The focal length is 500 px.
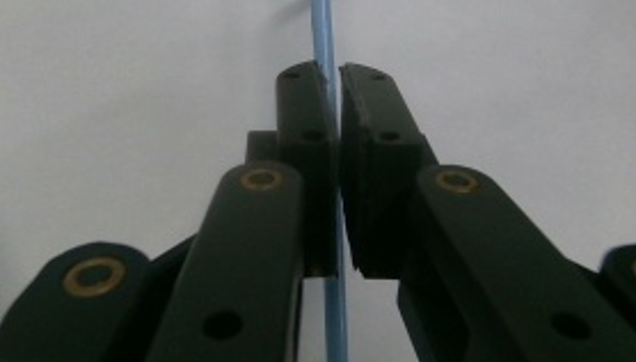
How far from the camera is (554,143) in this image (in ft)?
0.490

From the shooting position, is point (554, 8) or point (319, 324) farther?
point (554, 8)

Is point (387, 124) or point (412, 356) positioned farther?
point (412, 356)

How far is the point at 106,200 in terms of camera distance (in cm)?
11.4

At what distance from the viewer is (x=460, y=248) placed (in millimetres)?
66

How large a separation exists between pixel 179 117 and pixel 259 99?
2.1cm

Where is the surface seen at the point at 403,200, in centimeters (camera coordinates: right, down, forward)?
(1.5, 0.3, 8.7)

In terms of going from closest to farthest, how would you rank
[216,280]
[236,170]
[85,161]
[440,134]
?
[216,280] < [236,170] < [85,161] < [440,134]

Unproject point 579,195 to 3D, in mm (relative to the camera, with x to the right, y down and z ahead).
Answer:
(77, 4, 149)

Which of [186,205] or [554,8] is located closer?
[186,205]

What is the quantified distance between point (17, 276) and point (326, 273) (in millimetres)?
69

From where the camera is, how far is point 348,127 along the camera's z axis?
0.099 m

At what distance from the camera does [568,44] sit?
156 mm

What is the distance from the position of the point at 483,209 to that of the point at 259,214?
1.29 inches

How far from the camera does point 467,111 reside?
0.143 metres

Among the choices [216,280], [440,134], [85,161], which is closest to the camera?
[216,280]

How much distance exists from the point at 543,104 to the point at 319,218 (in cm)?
9.5

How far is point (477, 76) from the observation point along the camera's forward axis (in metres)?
0.145

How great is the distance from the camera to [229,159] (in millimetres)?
123

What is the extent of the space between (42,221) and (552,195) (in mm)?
135

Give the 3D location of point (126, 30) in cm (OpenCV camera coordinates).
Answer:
(-4.8, -3.7, 12.1)

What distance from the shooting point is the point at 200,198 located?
120 millimetres

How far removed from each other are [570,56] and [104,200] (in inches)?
5.60
